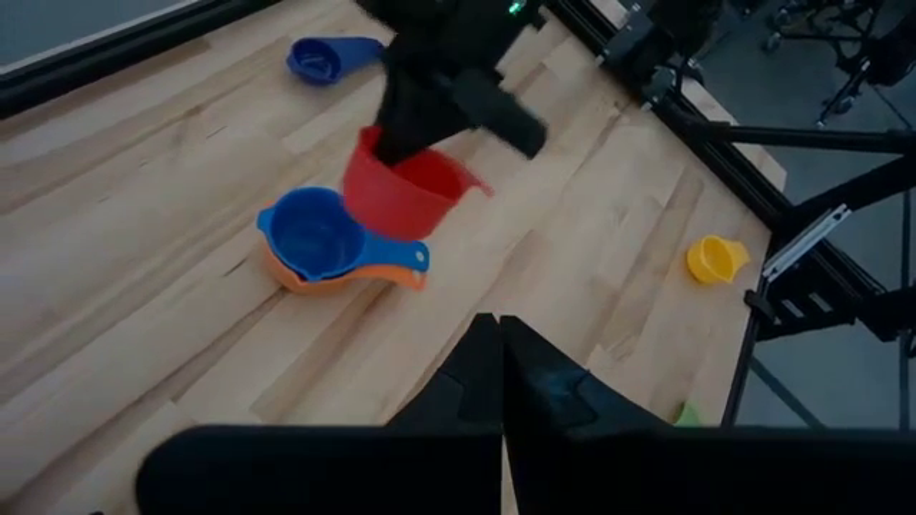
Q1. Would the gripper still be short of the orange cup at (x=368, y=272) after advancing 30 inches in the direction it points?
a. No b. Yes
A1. a

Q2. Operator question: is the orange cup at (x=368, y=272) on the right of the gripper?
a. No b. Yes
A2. a

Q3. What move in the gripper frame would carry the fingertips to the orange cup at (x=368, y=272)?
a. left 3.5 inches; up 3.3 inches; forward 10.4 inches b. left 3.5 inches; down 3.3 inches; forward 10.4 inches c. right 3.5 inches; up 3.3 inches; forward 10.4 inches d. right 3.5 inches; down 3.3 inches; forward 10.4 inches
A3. b

